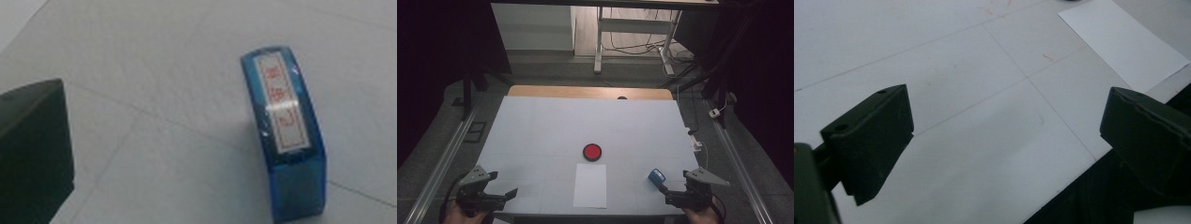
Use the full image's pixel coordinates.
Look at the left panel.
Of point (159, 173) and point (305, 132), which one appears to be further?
point (159, 173)

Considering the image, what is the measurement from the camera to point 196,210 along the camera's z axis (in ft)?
0.635

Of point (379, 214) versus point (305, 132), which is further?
point (379, 214)

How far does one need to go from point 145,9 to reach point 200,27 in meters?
0.037

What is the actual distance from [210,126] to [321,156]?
0.081m

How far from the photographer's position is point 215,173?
0.657ft

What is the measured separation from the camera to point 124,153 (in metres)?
0.213

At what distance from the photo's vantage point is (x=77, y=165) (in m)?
0.215

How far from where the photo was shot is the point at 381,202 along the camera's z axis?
181mm

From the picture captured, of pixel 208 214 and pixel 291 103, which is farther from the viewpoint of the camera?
pixel 208 214

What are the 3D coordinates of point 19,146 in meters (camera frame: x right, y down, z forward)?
(-0.029, 0.005, 0.078)

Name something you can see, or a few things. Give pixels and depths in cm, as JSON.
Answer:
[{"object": "small blue stamp", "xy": [284, 134], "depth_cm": 14.1}]

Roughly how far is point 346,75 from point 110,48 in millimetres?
126

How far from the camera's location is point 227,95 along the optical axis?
0.219m

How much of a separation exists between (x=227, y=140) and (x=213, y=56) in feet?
0.163

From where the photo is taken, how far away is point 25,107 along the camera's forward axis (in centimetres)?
8.1

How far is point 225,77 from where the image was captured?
225mm

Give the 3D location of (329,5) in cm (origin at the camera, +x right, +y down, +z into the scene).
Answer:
(7.3, -5.9, 23.8)
